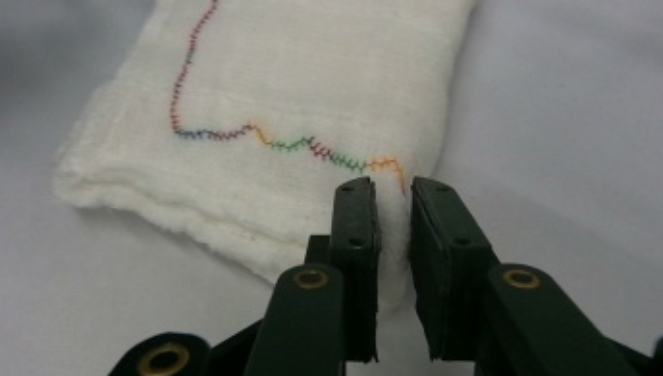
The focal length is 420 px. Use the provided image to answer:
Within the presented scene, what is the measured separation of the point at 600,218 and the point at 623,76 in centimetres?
5.3

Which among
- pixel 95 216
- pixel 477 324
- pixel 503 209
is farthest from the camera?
pixel 95 216

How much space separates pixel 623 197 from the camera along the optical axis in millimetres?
117

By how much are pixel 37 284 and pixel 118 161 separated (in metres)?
0.053

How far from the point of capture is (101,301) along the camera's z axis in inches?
5.72

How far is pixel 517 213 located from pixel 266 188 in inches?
2.92

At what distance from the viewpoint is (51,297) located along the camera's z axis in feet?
0.496

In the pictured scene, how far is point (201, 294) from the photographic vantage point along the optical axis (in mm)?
137

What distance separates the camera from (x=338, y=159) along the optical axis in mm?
109

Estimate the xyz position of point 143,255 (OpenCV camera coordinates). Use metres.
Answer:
(-0.065, 0.023, 0.149)

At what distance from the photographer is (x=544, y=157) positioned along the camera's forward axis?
0.419 ft

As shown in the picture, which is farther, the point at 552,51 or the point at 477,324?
the point at 552,51

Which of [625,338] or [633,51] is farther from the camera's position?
[633,51]

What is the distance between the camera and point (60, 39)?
218mm

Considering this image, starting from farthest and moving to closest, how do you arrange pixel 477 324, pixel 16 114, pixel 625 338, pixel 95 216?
pixel 16 114 → pixel 95 216 → pixel 625 338 → pixel 477 324

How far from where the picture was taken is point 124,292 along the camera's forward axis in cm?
14.5

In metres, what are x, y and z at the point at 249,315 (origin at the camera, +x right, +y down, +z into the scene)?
(-0.022, 0.035, 0.118)

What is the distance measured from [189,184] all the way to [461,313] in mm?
92

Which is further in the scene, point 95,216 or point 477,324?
point 95,216

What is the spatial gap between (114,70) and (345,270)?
173 millimetres

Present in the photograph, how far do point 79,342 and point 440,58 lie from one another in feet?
0.480

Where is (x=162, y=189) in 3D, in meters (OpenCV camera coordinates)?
(-0.053, 0.001, 0.136)

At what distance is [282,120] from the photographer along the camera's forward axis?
124mm
